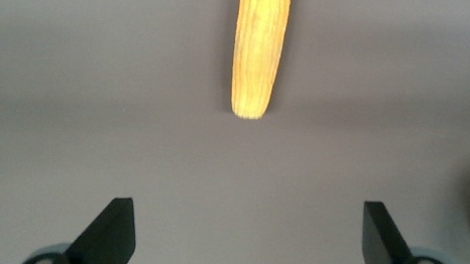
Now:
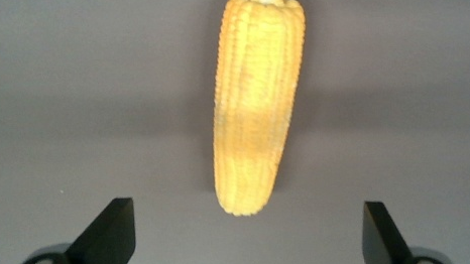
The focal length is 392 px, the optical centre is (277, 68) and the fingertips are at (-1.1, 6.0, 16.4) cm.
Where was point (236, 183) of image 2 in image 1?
[246, 91]
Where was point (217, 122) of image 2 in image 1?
[236, 51]
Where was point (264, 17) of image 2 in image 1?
out of view
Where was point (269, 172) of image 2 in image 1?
[267, 86]
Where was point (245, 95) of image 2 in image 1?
[255, 31]
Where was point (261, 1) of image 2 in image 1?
out of view
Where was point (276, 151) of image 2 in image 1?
[272, 72]
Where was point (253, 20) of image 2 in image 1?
out of view
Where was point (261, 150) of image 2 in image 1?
[263, 69]
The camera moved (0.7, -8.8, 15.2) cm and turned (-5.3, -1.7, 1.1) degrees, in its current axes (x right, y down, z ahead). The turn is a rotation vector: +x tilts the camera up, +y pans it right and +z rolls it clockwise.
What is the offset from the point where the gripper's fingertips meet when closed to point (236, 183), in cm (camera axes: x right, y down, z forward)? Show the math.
Same point in image 1: (246, 91)
Lens distortion: small
Corrected for the turn = (246, 91) rotated by (5.3, 1.7, -1.1) degrees = (258, 55)
Shift in y = 55 - 183 = -128 px
Pixels from centre = 55 - 68 = -13 px
Depth = (focal length * move down - pixels from centre * move ahead) / shift = (392 * (-8.8) - (-13) * 15.2) / (-128) = (-3449.6 - (-197.6)) / (-128) = -3252 / (-128) = 25.4 cm
Right of the camera = (x - centre x) * depth / focal length = (236 - 277) * 25.4 / 392 = -2.7 cm
Down from the camera = (y - centre y) * depth / focal length = (183 - 68) * 25.4 / 392 = 7.5 cm
From the fingertips = (right, down, depth) - fingertips = (-2.7, 7.5, 25.4) - (-1.1, 6.0, 16.4) = (-1.6, 1.5, 9.0) cm
Between the fingers? no
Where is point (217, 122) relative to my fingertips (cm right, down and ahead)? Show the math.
Same point in image 1: (236, 51)
Lens distortion: small
Corrected for the turn = (236, 51) rotated by (5.3, 1.7, -1.1) degrees = (247, 15)
Shift in y = 15 - 122 = -107 px
Pixels from centre = 15 - 68 = -53 px
Depth = (focal length * move down - pixels from centre * move ahead) / shift = (392 * (-8.8) - (-53) * 15.2) / (-107) = (-3449.6 - (-805.6)) / (-107) = -2644 / (-107) = 24.7 cm
Right of the camera = (x - centre x) * depth / focal length = (217 - 277) * 24.7 / 392 = -3.8 cm
Down from the camera = (y - centre y) * depth / focal length = (122 - 68) * 24.7 / 392 = 3.4 cm
From the fingertips = (right, down, depth) - fingertips = (-3.8, 3.4, 24.7) - (-1.1, 6.0, 16.4) = (-2.7, -2.6, 8.3) cm
Between the fingers? no
